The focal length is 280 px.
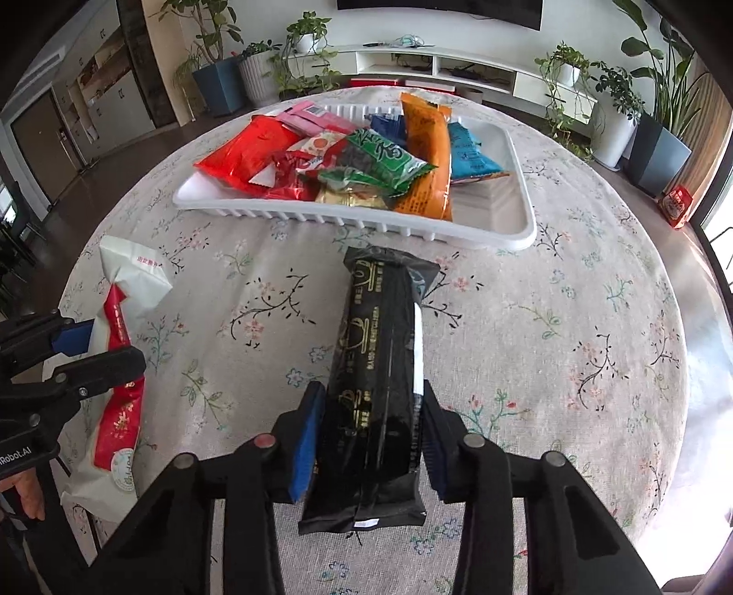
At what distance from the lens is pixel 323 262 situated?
0.561 feet

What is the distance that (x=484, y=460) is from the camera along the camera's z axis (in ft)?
0.21

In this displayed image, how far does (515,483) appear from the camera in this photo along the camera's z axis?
0.06 meters

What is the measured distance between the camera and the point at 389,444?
87 millimetres

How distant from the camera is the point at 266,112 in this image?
347mm

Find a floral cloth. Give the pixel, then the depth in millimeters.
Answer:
(572, 343), 135 millimeters

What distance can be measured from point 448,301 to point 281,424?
0.11 m

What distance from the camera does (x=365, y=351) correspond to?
10.5 cm

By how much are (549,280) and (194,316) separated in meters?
0.23

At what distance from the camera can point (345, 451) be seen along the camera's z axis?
8.6 centimetres

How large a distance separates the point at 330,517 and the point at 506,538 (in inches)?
2.26

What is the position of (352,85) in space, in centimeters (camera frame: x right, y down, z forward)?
(-10.9, -163.9, 147.4)

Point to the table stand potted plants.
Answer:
[302, 36]

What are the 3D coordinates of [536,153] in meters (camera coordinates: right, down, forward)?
(0.203, -0.198, 0.249)

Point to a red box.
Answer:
(676, 203)

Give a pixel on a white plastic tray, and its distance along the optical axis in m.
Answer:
(522, 228), 0.144 m

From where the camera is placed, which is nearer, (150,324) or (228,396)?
(228,396)

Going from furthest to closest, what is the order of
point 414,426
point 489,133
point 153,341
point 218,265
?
point 489,133 > point 218,265 > point 153,341 > point 414,426

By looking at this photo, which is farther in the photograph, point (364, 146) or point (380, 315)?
point (364, 146)

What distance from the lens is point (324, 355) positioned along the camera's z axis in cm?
14.1

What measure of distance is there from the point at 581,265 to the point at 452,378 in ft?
0.46
